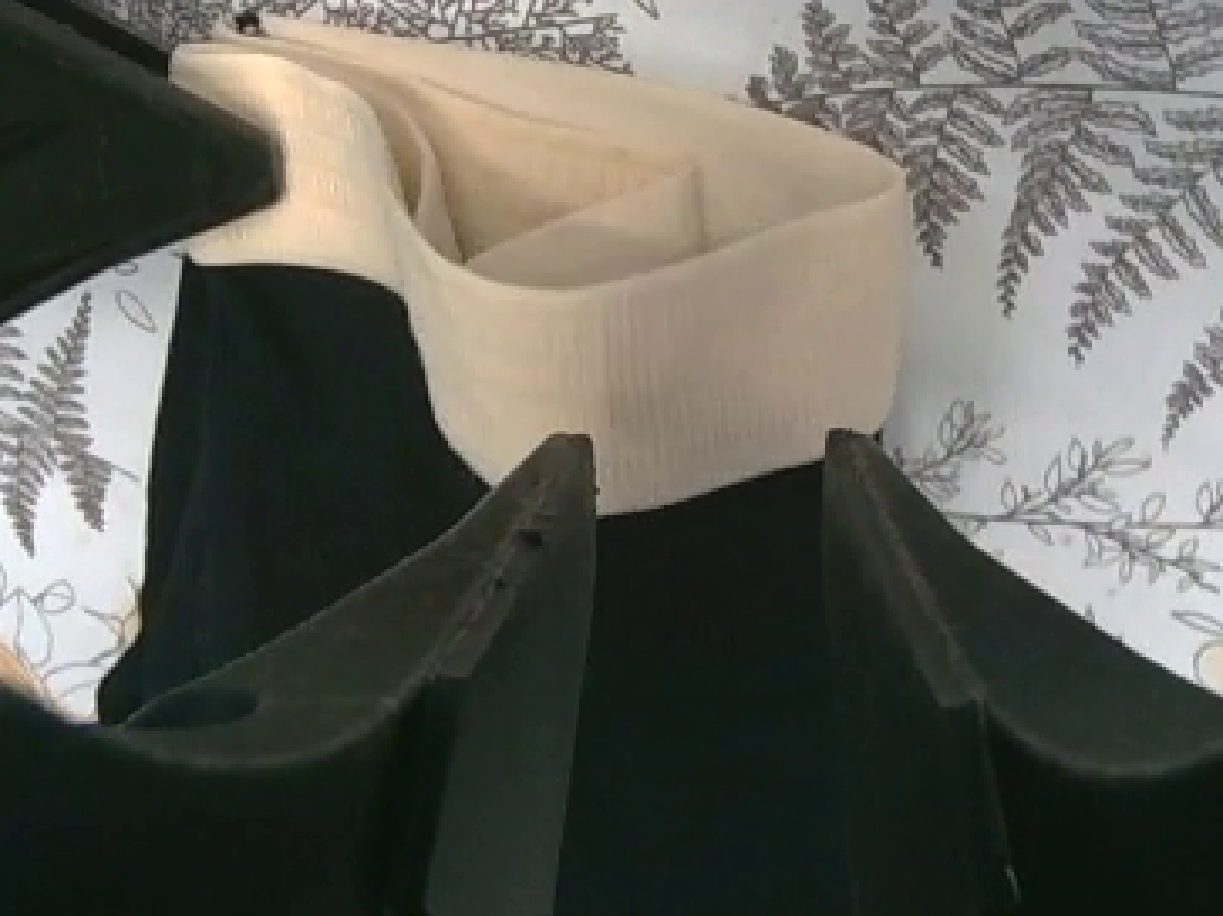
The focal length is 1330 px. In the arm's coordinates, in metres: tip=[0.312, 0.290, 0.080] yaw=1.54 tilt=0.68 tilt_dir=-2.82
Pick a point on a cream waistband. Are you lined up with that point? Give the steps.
Cream waistband: at (655, 220)
Going straight down, the gripper lands at: (777, 375)
Gap right in the image ≈ -0.023 m
Gap up in the image ≈ 0.018 m
Image right, in the arm's axes = (cos(yaw), sin(yaw)) = (cos(1.54), sin(1.54)) = (0.031, 1.000)
Image up, in the arm's axes = (-sin(yaw), cos(yaw)) = (-1.000, 0.031)
Move = gap right × image right + gap up × image up = -0.023 × (0.031, 1.000) + 0.018 × (-1.000, 0.031) = (-0.019, -0.022) m
Target = tip + move = (0.312, 0.290) + (-0.019, -0.022) = (0.293, 0.268) m
Length of the move = √((-0.019)² + (-0.022)²) = 0.029 m
Lined up (within 0.02 m)? 0.029 ≥ 0.02, so no
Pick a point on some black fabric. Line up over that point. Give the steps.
Black fabric: at (301, 466)
Going straight down, the gripper lands at: (777, 375)
Gap right in the image ≈ -0.089 m
Gap up in the image ≈ -0.030 m
Image right, in the arm's axes = (cos(yaw), sin(yaw)) = (cos(1.54), sin(1.54)) = (0.031, 1.000)
Image up, in the arm's axes = (-sin(yaw), cos(yaw)) = (-1.000, 0.031)
Move = gap right × image right + gap up × image up = -0.089 × (0.031, 1.000) + (-0.030) × (-1.000, 0.031) = (0.027, -0.090) m
Target = tip + move = (0.312, 0.290) + (0.027, -0.090) = (0.339, 0.200) m
Length of the move = √(0.027² + (-0.090)²) = 0.094 m
Lined up before the move (within 0.02 m)? 0.094 ≥ 0.02, so no
